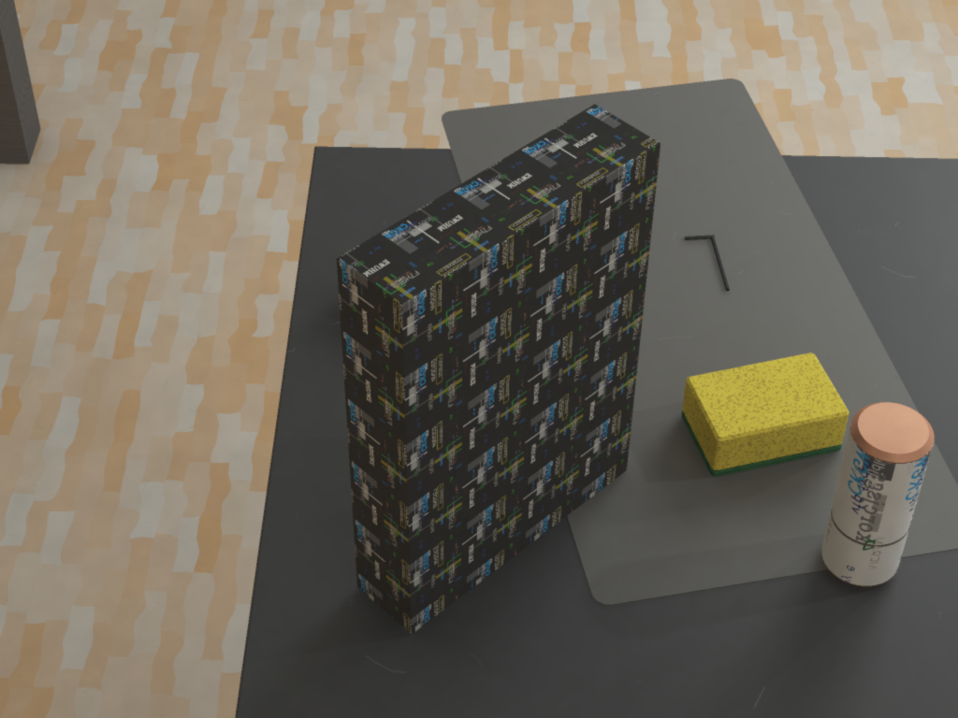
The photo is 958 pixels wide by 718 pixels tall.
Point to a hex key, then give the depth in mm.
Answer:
(716, 252), 1432 mm

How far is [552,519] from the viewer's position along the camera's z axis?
1.218 meters

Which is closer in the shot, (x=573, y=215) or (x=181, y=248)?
(x=573, y=215)

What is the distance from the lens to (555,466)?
3.866 ft

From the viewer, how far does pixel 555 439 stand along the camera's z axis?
1.158 meters

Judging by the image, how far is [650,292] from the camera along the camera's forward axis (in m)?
1.401

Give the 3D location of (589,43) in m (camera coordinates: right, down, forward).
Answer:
(0.184, -0.524, 2.887)

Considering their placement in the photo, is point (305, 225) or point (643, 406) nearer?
point (643, 406)

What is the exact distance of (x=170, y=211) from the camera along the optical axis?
256.8 centimetres

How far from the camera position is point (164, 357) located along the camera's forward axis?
2.350 m

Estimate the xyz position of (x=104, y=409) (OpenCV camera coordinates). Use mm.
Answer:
(-491, 66, 2280)

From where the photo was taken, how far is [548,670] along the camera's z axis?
1139mm

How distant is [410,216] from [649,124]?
60.4 centimetres

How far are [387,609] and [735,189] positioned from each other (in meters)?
0.535

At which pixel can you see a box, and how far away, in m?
(494, 360), 1.048 m

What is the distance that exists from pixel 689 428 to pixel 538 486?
0.164 meters

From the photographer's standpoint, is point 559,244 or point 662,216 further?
point 662,216

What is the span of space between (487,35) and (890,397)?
5.596ft

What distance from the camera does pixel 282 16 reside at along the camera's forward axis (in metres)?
2.935
